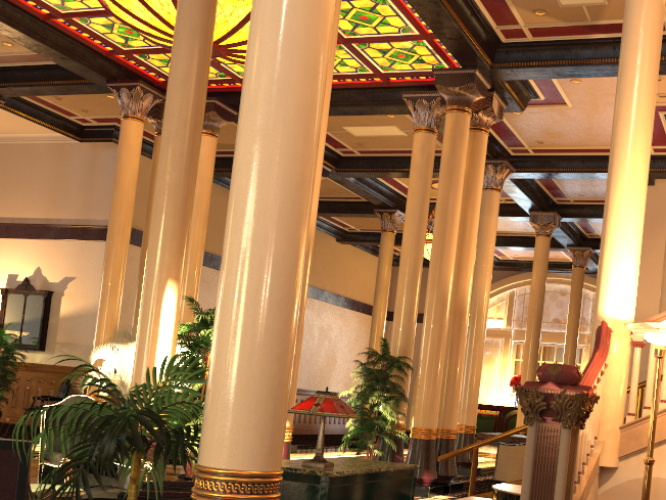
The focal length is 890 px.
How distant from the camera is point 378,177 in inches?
756

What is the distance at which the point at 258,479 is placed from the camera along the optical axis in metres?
3.67

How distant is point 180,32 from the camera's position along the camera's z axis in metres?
8.73

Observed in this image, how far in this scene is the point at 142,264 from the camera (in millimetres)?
15664

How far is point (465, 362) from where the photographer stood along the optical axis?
16277mm

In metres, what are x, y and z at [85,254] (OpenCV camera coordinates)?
(-5.15, 0.16, 19.97)

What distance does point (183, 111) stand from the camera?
8.59 m

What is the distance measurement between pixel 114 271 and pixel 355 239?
13.2m

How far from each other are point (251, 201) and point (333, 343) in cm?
2408

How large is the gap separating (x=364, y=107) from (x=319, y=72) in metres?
11.0

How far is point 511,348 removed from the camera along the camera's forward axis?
94.8 feet

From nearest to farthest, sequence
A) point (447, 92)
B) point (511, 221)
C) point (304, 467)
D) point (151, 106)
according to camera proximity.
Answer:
point (304, 467)
point (447, 92)
point (151, 106)
point (511, 221)

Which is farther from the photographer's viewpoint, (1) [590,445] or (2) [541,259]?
(2) [541,259]

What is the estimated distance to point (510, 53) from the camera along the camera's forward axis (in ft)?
40.4

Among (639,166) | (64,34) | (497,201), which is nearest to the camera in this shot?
(639,166)

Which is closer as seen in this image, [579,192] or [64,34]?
[64,34]

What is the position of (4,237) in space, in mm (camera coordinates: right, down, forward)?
(-7103, -175, 21068)

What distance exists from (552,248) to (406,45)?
13.1 metres

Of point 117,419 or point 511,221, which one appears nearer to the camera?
point 117,419

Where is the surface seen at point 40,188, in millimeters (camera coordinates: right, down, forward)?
(-6264, -1238, 20873)

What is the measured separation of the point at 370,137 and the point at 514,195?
3721 mm

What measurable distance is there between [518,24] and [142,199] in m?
10.7

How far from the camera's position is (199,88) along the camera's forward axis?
28.5 feet
